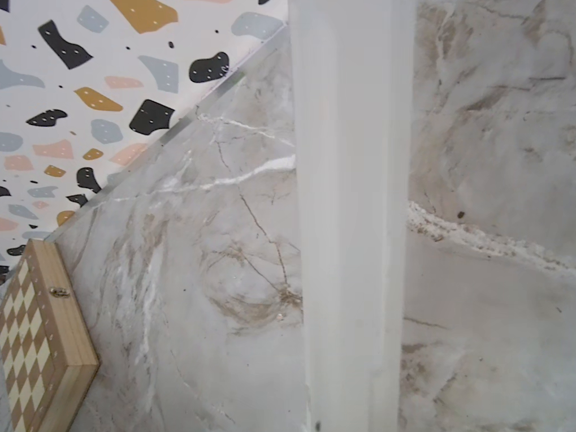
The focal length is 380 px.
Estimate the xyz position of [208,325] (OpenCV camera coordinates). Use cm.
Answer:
(-6.1, 8.2, 31.2)

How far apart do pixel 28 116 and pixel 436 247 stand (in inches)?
17.79

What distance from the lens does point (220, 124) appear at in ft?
1.226

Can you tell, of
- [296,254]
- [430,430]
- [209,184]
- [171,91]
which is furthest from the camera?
[171,91]

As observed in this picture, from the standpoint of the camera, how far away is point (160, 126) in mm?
483

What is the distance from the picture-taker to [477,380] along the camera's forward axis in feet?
0.519

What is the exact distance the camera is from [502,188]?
0.573 feet

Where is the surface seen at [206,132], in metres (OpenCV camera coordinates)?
(-0.072, -0.071, 0.387)

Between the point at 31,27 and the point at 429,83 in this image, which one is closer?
the point at 429,83

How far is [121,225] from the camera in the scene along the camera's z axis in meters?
0.463

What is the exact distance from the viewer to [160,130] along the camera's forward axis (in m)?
0.489

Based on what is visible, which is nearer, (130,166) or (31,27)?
(31,27)

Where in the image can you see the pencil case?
[354,216]

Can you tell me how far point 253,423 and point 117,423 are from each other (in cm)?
18.2

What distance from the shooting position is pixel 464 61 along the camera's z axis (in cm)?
20.9

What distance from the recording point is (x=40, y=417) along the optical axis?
0.408 metres

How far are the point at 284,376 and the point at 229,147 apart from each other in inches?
7.60

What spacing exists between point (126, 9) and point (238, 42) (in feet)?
0.301
